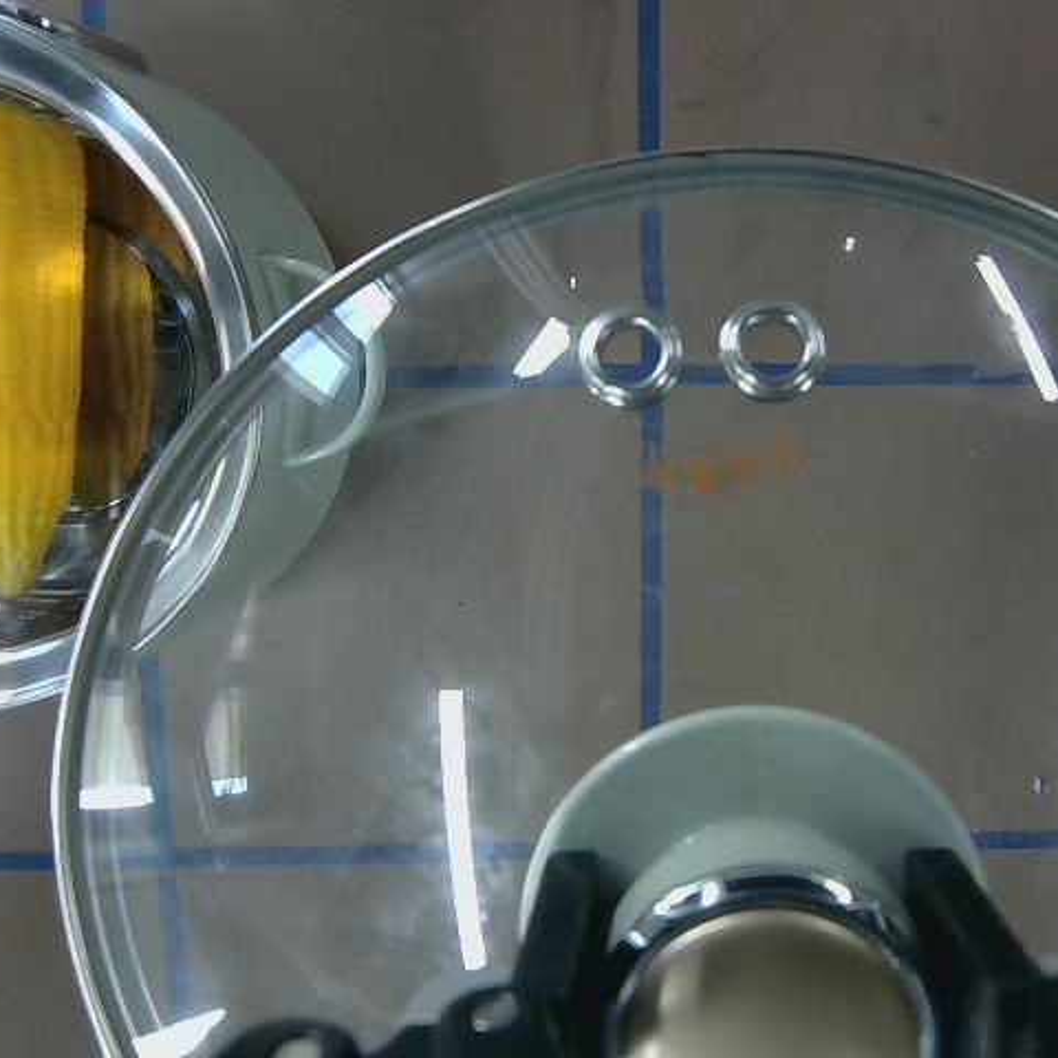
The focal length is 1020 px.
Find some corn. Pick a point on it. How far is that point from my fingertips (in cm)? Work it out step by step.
Where the fingertips would meet: at (752, 905), depth ≈ 16.0 cm
Corn: at (25, 186), depth ≈ 35.8 cm
Ahead = object depth − fingertip depth = 35.8 − 16.0 = 19.8 cm
Right of the fingertips ≈ -24.4 cm
Down from the fingertips ≈ -17.9 cm
Total distance = √(ahead² + right² + down²) = √(19.8² + (-24.4)² + (-17.9)²) = 36.2 cm
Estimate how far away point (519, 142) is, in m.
0.454
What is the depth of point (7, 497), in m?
0.385
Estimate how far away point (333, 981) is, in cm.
22.9
